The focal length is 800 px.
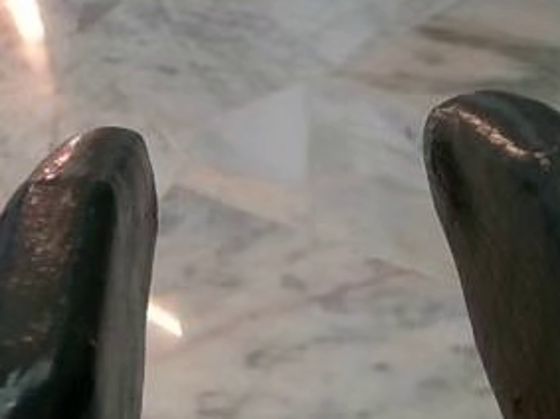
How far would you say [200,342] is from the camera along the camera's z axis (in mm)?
864

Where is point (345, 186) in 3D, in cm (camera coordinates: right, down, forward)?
(8.4, -3.0, 105.4)

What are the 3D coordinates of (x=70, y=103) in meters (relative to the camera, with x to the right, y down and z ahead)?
(-0.330, -0.165, 1.222)

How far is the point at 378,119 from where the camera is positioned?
46.07 inches

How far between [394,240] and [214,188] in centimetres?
24.7

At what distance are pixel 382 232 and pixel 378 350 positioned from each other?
182 millimetres

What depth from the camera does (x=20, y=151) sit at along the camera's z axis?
1.131 metres

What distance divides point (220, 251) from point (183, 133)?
0.851 feet

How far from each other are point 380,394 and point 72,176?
77.7cm

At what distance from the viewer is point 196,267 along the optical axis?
94.6 cm

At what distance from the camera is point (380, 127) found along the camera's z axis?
1.153 meters

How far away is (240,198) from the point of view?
3.411 ft

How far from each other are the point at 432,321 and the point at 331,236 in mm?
168

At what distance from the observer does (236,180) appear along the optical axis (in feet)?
3.505

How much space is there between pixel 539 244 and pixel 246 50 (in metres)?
1.294

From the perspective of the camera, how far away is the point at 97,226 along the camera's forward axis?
0.068 m

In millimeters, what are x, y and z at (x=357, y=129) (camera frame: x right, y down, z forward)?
(109, -115, 1154)

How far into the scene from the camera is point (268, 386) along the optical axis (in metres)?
0.822
